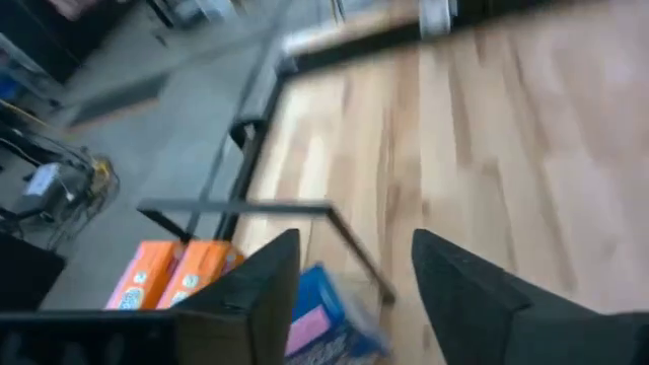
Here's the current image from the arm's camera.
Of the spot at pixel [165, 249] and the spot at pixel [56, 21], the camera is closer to the spot at pixel [165, 249].
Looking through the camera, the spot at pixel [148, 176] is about 2.38 metres away.
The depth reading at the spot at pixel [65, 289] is 1.98 metres.
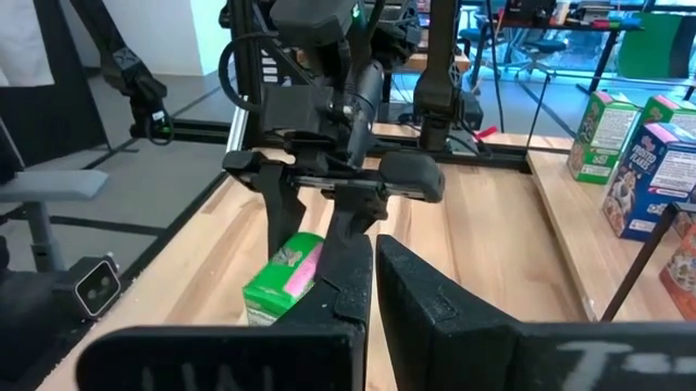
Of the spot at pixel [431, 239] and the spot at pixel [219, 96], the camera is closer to the spot at pixel [431, 239].
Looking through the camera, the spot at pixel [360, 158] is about 0.29 metres away.
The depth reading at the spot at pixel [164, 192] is 2.09 metres.
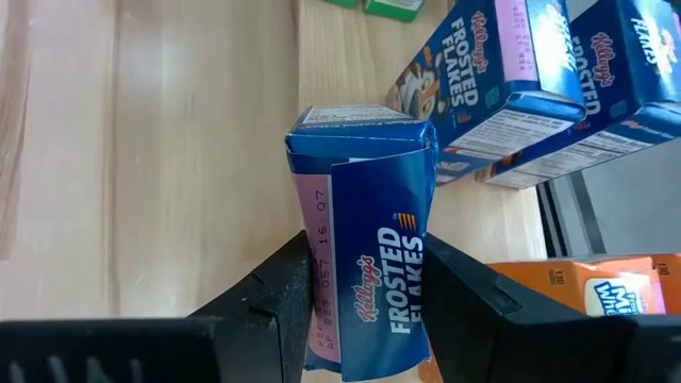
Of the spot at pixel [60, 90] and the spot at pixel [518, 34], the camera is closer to the spot at pixel [518, 34].
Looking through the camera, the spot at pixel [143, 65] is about 0.27 metres away.
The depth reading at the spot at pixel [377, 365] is 0.09 metres.
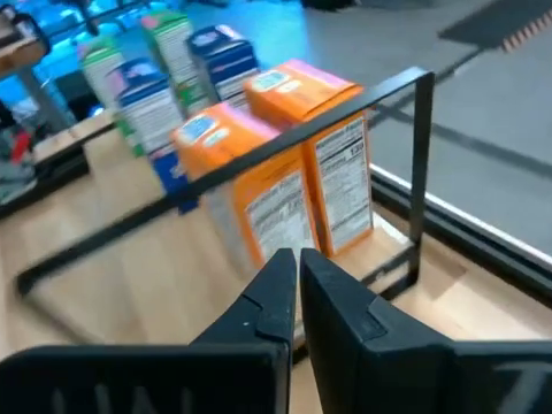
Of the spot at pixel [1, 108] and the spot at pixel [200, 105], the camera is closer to the spot at pixel [200, 105].
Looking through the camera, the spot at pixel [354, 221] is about 0.26 metres away.
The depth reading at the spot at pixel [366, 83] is 2.21 metres.
